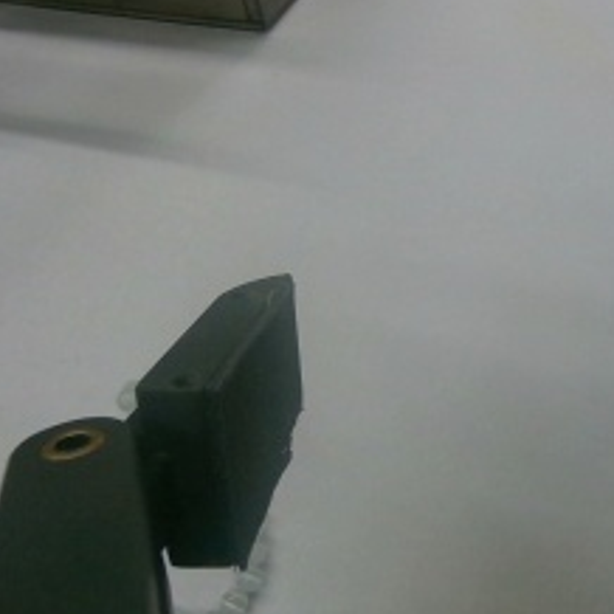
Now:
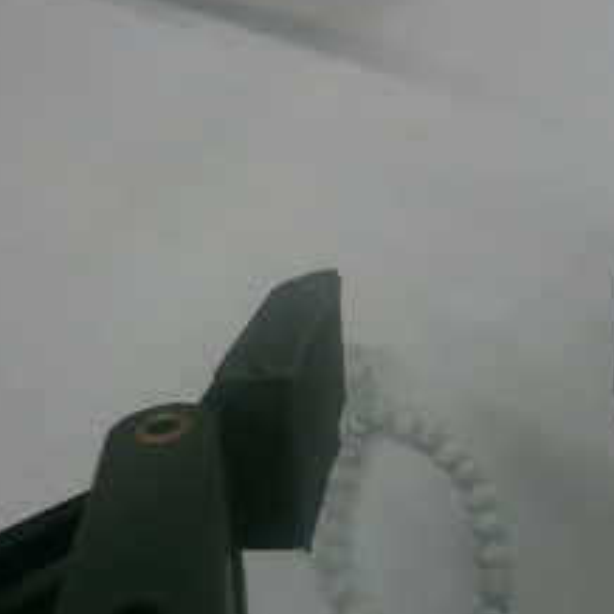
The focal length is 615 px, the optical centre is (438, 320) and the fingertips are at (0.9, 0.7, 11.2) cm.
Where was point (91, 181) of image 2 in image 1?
out of view
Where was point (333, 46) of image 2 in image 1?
[142, 148]
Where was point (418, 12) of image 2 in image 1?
[216, 113]
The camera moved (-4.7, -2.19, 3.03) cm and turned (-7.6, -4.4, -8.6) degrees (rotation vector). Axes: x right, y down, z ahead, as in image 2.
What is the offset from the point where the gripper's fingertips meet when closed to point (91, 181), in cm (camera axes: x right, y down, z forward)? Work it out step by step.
Match in image 1: out of view, so can't triangulate
Depth ≈ 17.7 cm
Right of the camera = (x - centre x) · depth / focal length = (91 - 438) · 17.7 / 615 = -10.0 cm
Down from the camera = (y - centre y) · depth / focal length = (181 - 320) · 17.7 / 615 = -4.0 cm
From the fingertips = (right, down, depth) - fingertips = (-10.0, -4.0, 17.7) - (0.9, 0.7, 11.2) = (-10.9, -4.7, 6.5) cm
Between the fingers? no
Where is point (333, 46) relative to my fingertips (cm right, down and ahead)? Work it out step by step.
Match in image 1: (142, 148)
Lens distortion: small
With the camera's turn undone = (142, 148) rotated by (7.6, 4.4, 8.6) degrees = (220, 23)
Disparity in x = 220 - 333 = -113 px
Pixels from centre = 220 - 438 = -218 px
Depth = (focal length · move right - pixels from centre · move ahead) / disparity = (615 · (-4.7) - (-218) · 3.03) / (-113) = (-2890.5 - (-660.54)) / (-113) = -2229.96 / (-113) = 19.7 cm
Right of the camera = (x - centre x) · depth / focal length = (333 - 438) · 19.7 / 615 = -3.4 cm
Down from the camera = (y - centre y) · depth / focal length = (46 - 320) · 19.7 / 615 = -8.8 cm
From the fingertips = (right, down, depth) - fingertips = (-3.4, -8.8, 19.7) - (0.9, 0.7, 11.2) = (-4.3, -9.5, 8.5) cm
Between the fingers? no
